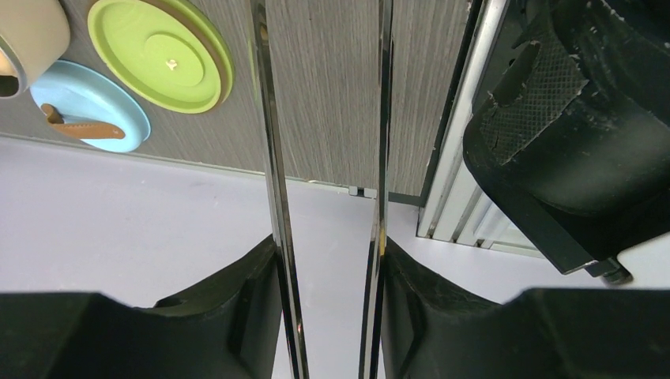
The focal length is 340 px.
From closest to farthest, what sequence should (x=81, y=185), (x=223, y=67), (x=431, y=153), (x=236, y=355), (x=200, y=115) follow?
(x=236, y=355)
(x=223, y=67)
(x=431, y=153)
(x=200, y=115)
(x=81, y=185)

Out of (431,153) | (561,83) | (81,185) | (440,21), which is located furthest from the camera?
(81,185)

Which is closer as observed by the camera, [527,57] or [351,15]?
[527,57]

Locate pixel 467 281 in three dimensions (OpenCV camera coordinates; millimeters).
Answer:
(159, 107, 407)

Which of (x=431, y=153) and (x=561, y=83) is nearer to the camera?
(x=561, y=83)

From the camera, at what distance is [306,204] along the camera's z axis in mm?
472

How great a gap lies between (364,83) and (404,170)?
109 millimetres

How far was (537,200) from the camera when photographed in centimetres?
11.4

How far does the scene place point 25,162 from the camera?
0.537 metres

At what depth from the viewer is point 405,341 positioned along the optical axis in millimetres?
77

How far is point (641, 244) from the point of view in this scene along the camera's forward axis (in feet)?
0.318

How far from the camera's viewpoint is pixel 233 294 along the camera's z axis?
0.245ft

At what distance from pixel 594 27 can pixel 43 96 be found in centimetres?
42.9

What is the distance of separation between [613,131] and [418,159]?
23.4 cm

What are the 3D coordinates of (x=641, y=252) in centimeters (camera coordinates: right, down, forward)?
(8.9, 1.8, 9.8)

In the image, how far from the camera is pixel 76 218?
477 mm

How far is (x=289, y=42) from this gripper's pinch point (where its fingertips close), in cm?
16.2

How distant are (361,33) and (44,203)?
0.530m

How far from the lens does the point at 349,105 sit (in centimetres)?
28.4

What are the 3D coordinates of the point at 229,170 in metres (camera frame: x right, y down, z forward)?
(-0.148, -0.031, 0.482)

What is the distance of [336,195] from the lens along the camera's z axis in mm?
475

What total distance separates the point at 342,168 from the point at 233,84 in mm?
134

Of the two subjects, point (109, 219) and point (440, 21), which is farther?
point (109, 219)

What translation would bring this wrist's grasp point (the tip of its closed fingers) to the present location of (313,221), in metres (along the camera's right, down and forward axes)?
(-0.026, 0.022, 0.309)

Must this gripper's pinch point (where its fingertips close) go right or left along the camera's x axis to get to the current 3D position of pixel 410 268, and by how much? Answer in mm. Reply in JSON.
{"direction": "right", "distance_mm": 23}

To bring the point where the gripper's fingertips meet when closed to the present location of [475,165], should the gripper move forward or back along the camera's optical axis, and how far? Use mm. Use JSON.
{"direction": "back", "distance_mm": 19}

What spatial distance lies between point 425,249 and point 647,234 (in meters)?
0.345
